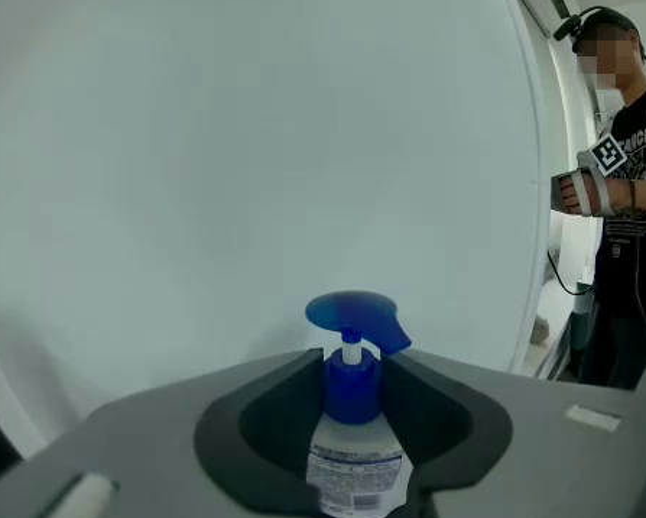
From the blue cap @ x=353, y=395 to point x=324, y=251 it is 74 mm.
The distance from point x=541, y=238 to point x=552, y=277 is 1570 mm.
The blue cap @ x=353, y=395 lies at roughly 89 mm from the camera.
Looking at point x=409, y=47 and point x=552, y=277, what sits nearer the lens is point x=409, y=47.
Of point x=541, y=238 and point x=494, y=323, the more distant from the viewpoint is point x=541, y=238.
